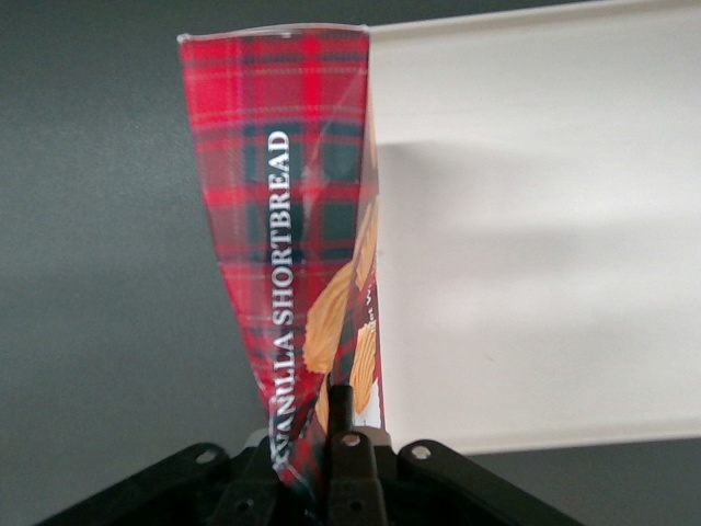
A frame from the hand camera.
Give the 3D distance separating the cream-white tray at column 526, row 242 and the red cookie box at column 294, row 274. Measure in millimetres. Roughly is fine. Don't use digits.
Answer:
Two hundred sixteen millimetres
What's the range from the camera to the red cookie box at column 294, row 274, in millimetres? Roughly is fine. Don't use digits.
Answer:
Eighty-nine millimetres
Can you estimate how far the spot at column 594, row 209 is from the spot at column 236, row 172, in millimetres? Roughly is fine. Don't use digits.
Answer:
Two hundred forty-seven millimetres
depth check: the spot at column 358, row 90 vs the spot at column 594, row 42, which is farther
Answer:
The spot at column 594, row 42
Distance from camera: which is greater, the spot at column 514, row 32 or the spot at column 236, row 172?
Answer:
The spot at column 514, row 32
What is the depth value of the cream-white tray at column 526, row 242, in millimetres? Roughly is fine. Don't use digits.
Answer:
Two hundred sixty-six millimetres
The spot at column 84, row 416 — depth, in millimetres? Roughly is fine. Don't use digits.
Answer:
Two hundred ninety-seven millimetres
